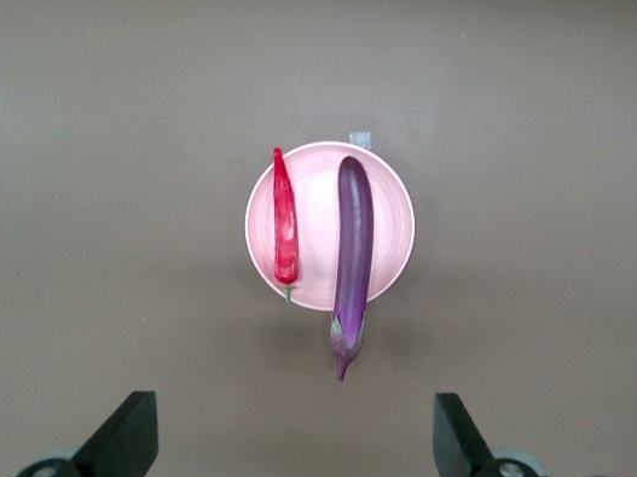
**Question:** How big is the eggplant along its longest side?
1: 244 millimeters 2: 136 millimeters
**Answer:** 1

**Question:** How wide is the eggplant where the fingers would close on it?
1: 18 millimeters 2: 146 millimeters 3: 37 millimeters 4: 73 millimeters
**Answer:** 3

**Question:** What's the depth to the pink plate?
1: 301 millimeters 2: 563 millimeters
**Answer:** 2

